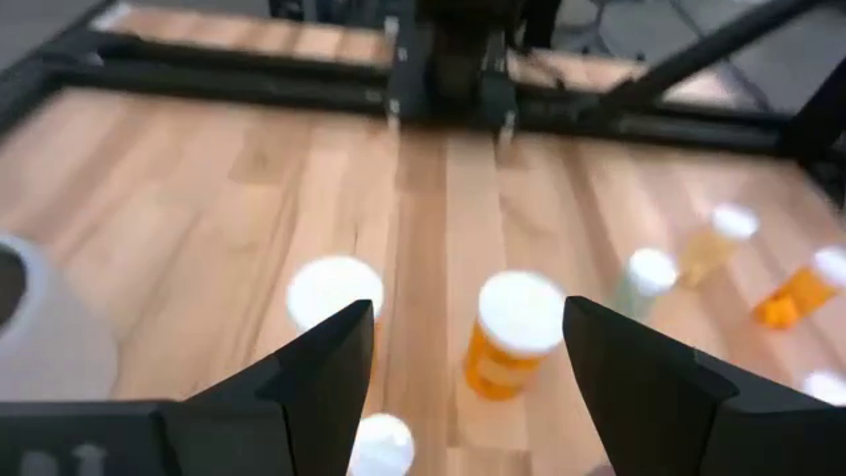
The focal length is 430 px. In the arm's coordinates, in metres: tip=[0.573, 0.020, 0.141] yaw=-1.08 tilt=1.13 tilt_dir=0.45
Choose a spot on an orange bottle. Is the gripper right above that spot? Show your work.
Orange bottle: at (513, 336)
Going straight down, the gripper lands: below the image
Gap right in the image ≈ 0.037 m
Gap up in the image ≈ 0.043 m
Image right, in the arm's axes = (cos(yaw), sin(yaw)) = (cos(-1.08), sin(-1.08)) = (0.471, -0.882)
Image up, in the arm's axes = (-sin(yaw), cos(yaw)) = (0.882, 0.471)
Move = gap right · image right + gap up · image up = 0.037 · (0.471, -0.882) + 0.043 · (0.882, 0.471) = (0.055, -0.012) m
New position = tip + move = (0.573, 0.020) + (0.055, -0.012) = (0.628, 0.008) m
Length of the move = √(0.055² + (-0.012)²) = 0.056 m
Lined up (within 0.02 m)? 0.056 ≥ 0.02, so no
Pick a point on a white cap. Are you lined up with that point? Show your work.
White cap: at (335, 291)
Going straight down, the gripper lands: below the image
Gap right in the image ≈ -0.046 m
Gap up in the image ≈ 0.060 m
Image right, in the arm's axes = (cos(yaw), sin(yaw)) = (cos(-1.08), sin(-1.08)) = (0.471, -0.882)
Image up, in the arm's axes = (-sin(yaw), cos(yaw)) = (0.882, 0.471)
Move = gap right · image right + gap up · image up = -0.046 · (0.471, -0.882) + 0.060 · (0.882, 0.471) = (0.031, 0.069) m
New position = tip + move = (0.573, 0.020) + (0.031, 0.069) = (0.604, 0.089) m
Length of the move = √(0.031² + 0.069²) = 0.076 m
Lined up (within 0.02 m)? 0.076 ≥ 0.02, so no
